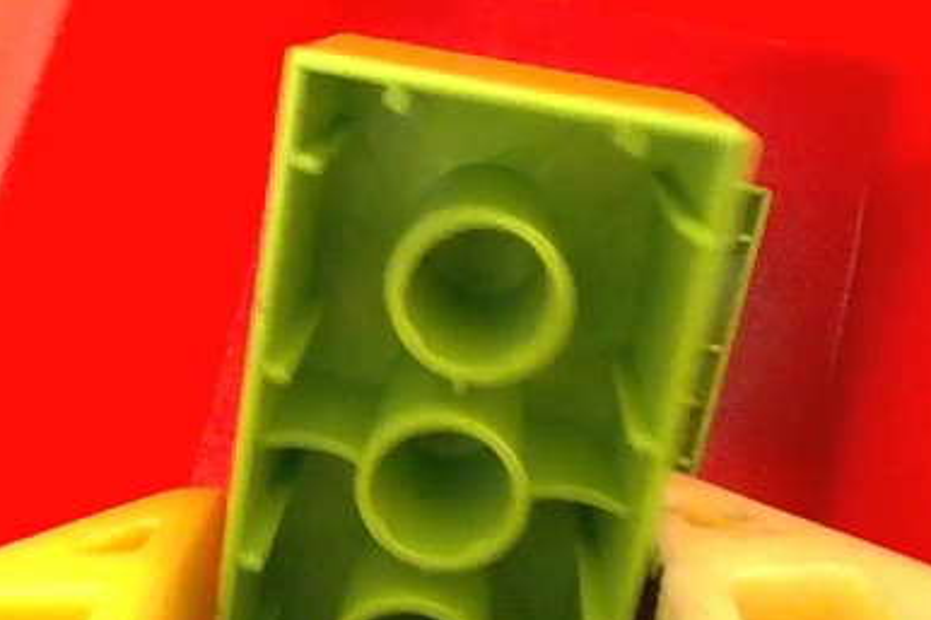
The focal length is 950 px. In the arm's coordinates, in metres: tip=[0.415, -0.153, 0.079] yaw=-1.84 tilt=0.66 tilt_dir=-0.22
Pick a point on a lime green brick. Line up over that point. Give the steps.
Lime green brick: pixel (481, 464)
Spot straight below the gripper: (419, 524)
Gap right in the image ≈ 0.006 m
Gap up in the image ≈ 0.008 m
Image right, in the arm's axes = (cos(yaw), sin(yaw)) = (cos(-1.84), sin(-1.84)) = (-0.266, -0.964)
Image up, in the arm's axes = (-sin(yaw), cos(yaw)) = (0.964, -0.266)
Move = gap right * image right + gap up * image up = 0.006 * (-0.266, -0.964) + 0.008 * (0.964, -0.266) = (0.006, -0.008) m
New position = tip + move = (0.415, -0.153) + (0.006, -0.008) = (0.421, -0.161) m
Distance to move = sqrt(0.006^2 + (-0.008)^2) = 0.010 m
Lined up before the move (within 0.02 m)? 0.010 < 0.02, so yes
